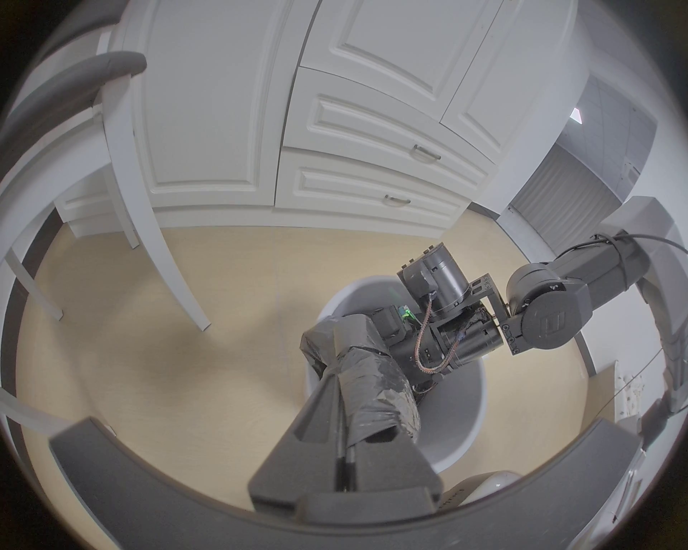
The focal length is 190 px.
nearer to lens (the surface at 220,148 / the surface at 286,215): The surface at 220,148.
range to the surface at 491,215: 1.712 meters.
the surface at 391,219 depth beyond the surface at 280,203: 0.186 meters.
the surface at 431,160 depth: 0.486 meters.
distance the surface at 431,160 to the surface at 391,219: 0.264 meters.
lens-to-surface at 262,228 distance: 0.558 meters.
